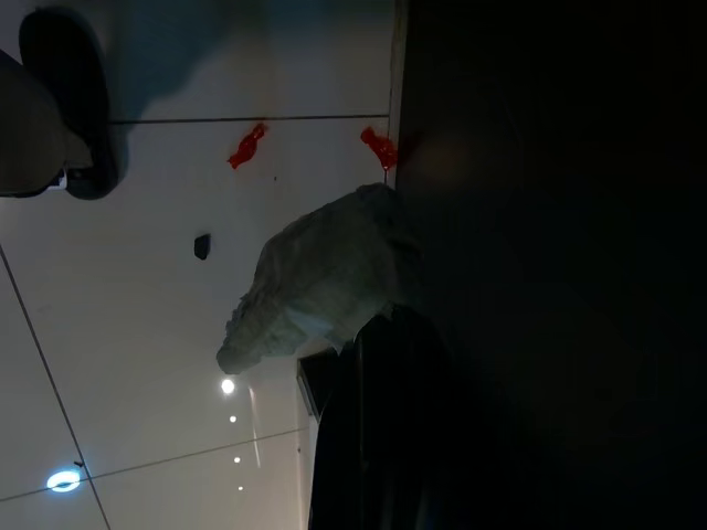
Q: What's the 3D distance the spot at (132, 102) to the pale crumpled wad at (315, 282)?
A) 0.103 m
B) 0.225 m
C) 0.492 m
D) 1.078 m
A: C)
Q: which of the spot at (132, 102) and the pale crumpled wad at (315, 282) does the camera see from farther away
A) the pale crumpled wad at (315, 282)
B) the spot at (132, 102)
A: B)
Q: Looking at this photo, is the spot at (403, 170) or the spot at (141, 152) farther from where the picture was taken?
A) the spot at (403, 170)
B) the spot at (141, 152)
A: A)
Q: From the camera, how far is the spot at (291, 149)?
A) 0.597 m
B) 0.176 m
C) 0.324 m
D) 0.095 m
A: A)
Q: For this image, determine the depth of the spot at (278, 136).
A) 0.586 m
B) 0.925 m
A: A)
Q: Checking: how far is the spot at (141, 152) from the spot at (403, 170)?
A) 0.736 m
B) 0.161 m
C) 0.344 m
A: C)
